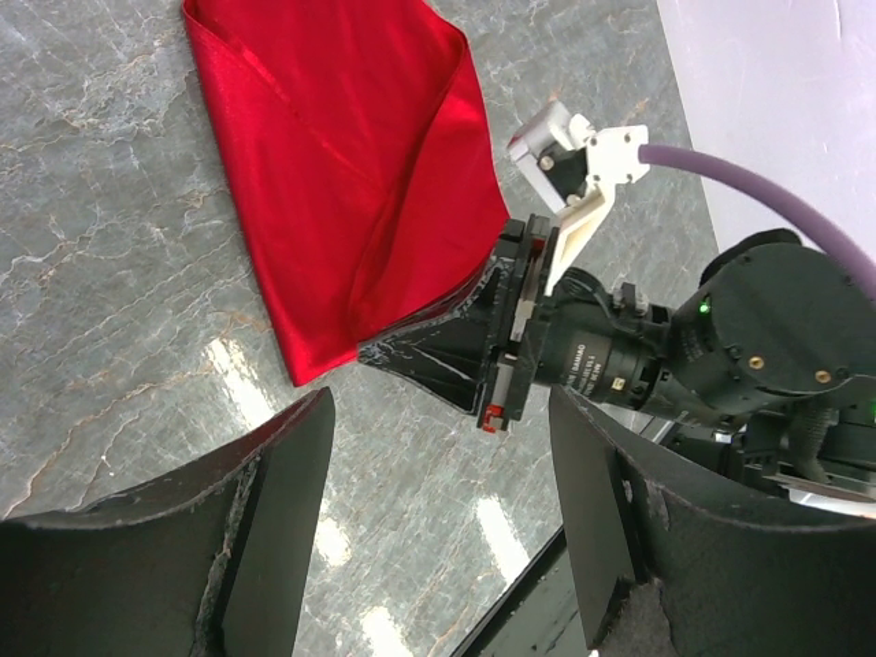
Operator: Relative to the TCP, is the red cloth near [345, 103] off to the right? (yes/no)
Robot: No
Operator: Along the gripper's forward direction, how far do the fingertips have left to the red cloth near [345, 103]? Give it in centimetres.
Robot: 27.9 cm
